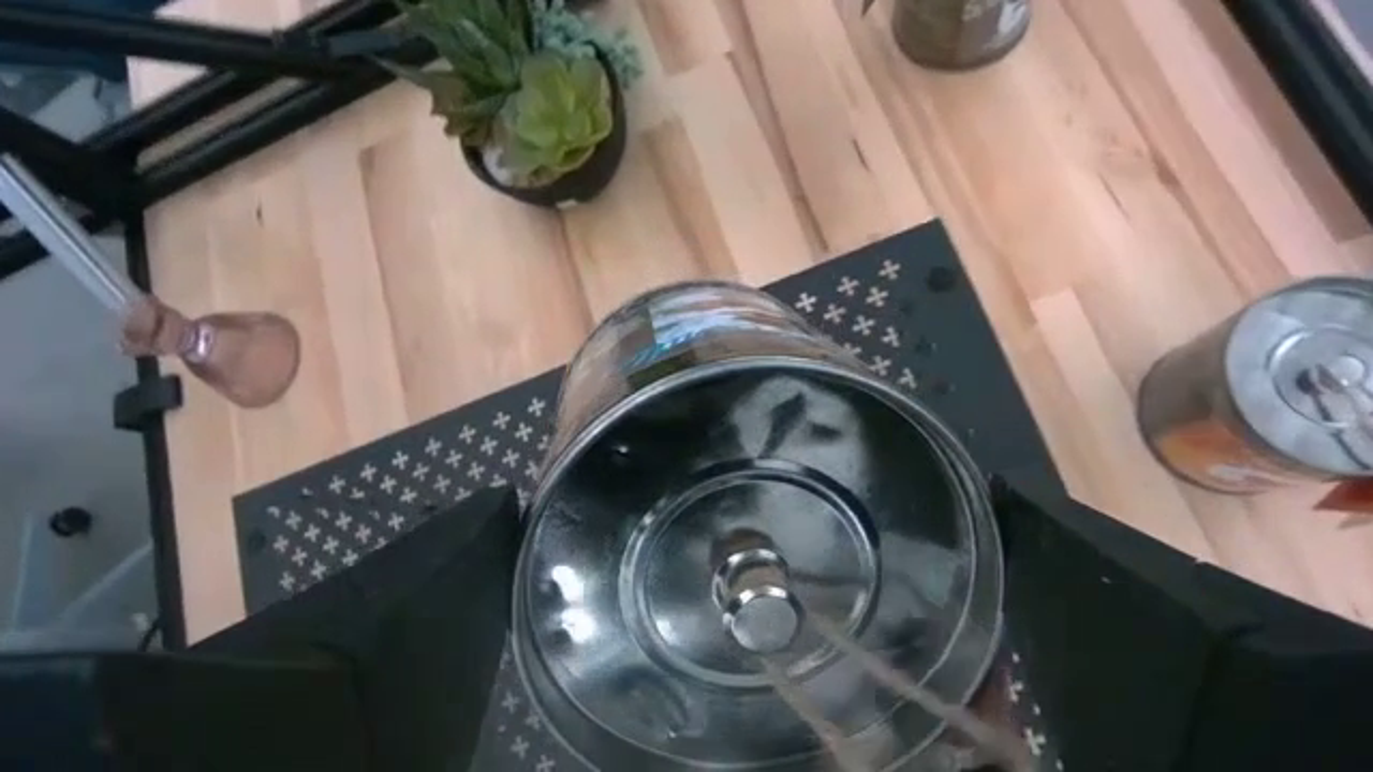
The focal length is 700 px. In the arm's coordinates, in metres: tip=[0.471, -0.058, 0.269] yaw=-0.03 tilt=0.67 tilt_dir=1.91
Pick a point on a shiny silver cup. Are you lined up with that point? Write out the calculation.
Shiny silver cup: pixel (749, 535)
Where the gripper would land if it went straight down: (746, 507)
Gap right in the picture ≈ 0.001 m
Gap up in the picture ≈ -0.005 m
Picture right, in the arm's axes = (cos(yaw), sin(yaw)) = (cos(-0.03), sin(-0.03)) = (1.000, -0.030)
Picture up, in the arm's axes = (-sin(yaw), cos(yaw)) = (0.030, 1.000)
Move = gap right × picture right + gap up × picture up = 0.001 × (1.000, -0.030) + (-0.005) × (0.030, 1.000) = (0.001, -0.005) m
Goal = tip + move = (0.471, -0.058) + (0.001, -0.005) = (0.472, -0.063) m
Distance to move = √(0.001² + (-0.005)²) = 0.005 m
Lined up (within 0.02 m)? 0.005 < 0.02, so yes
